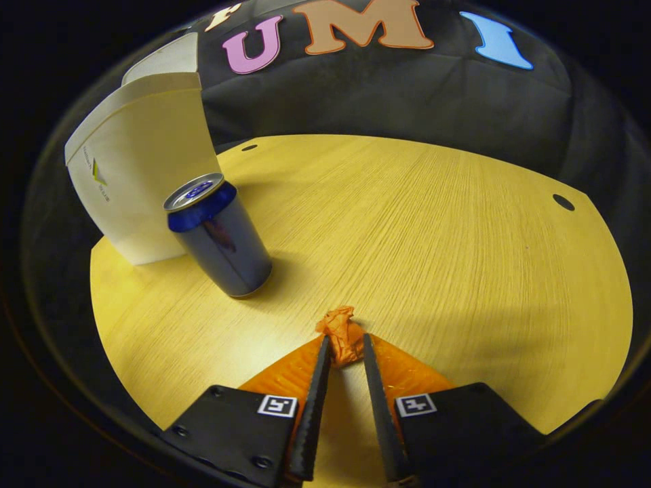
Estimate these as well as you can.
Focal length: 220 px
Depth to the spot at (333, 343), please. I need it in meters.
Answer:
Around 0.131 m.
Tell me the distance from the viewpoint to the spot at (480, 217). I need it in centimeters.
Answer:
Maybe 22.5 cm.
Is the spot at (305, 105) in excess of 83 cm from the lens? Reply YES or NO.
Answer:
NO.
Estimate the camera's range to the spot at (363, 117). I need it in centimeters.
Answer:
Roughly 51.9 cm.
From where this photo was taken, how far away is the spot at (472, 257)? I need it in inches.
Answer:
7.2 in.
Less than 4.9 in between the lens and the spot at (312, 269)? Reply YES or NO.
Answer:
NO.
